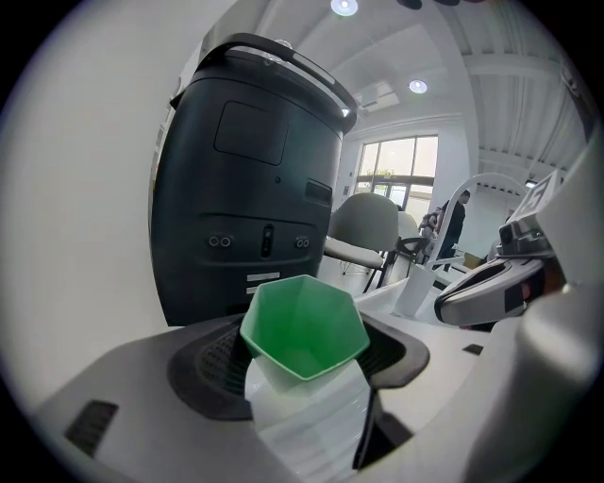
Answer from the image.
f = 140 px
What's the camera-distance offset of the spot at pixel 361,117 beyond the cup @ 304,325?
The spot at pixel 361,117 is farther from the camera than the cup @ 304,325 by 422.4 cm.
Looking at this photo, what's the depth of the spot at pixel 290,114?
The depth of the spot at pixel 290,114 is 27.8 cm.
At what distance from the camera does the large dark machine @ 250,179 appear?
The large dark machine @ 250,179 has a depth from the camera of 28.4 cm.
